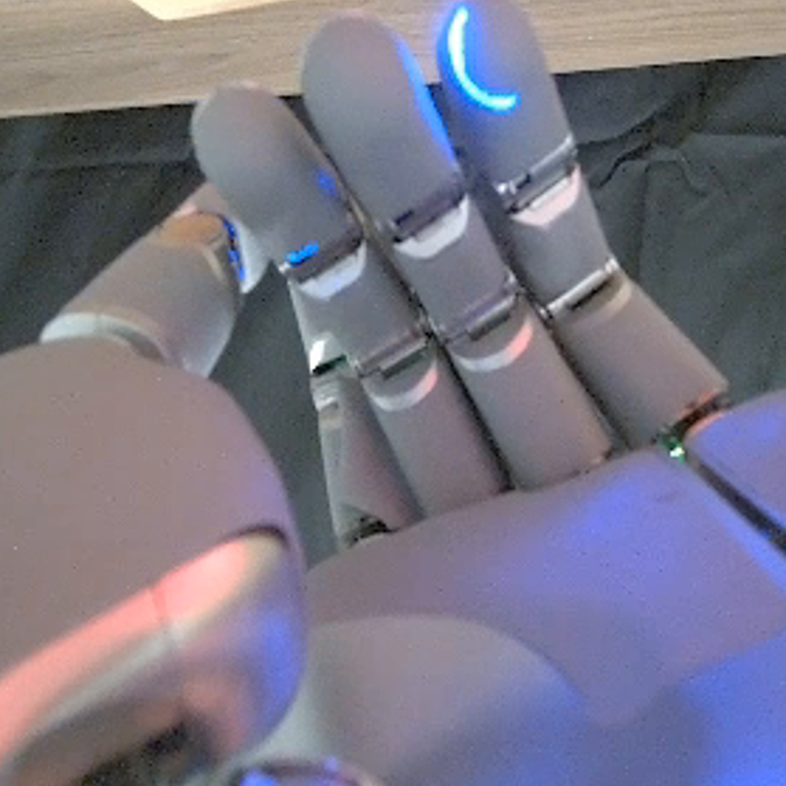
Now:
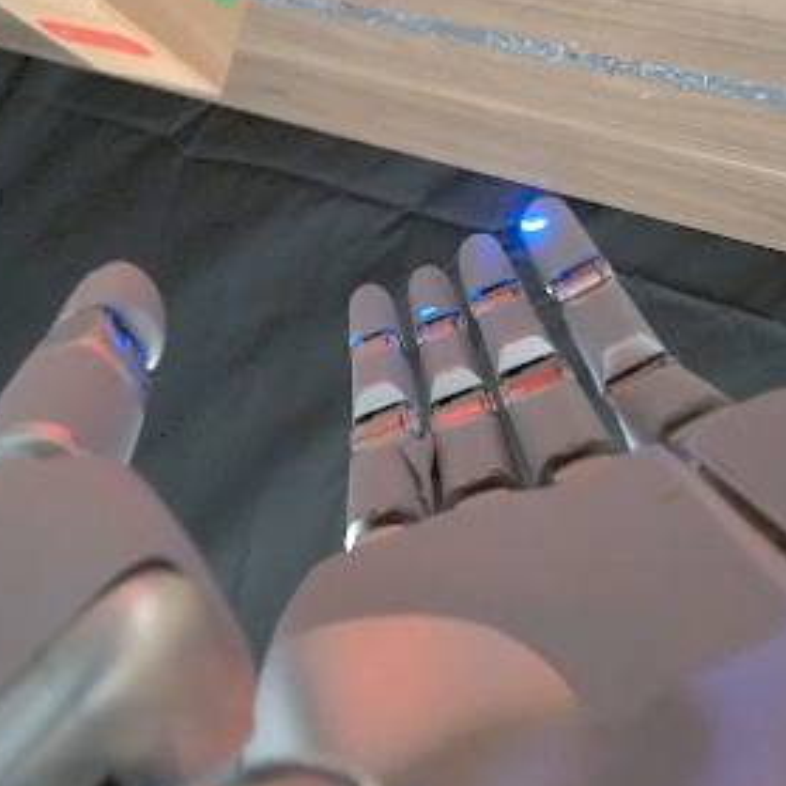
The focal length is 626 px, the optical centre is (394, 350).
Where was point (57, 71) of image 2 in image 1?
[30, 127]
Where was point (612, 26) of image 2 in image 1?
out of view
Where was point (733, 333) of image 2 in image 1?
out of view
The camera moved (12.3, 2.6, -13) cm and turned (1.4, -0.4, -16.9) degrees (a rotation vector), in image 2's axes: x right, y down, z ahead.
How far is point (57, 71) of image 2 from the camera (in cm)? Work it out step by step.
Same point in image 1: (30, 127)
Lens distortion: small, but non-square pixels can throw off triangulation
Depth by eye ≈ 78.8 cm
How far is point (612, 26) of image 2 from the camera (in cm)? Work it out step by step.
Same point in image 1: out of view, so can't triangulate
Depth by eye ≈ 32.6 cm
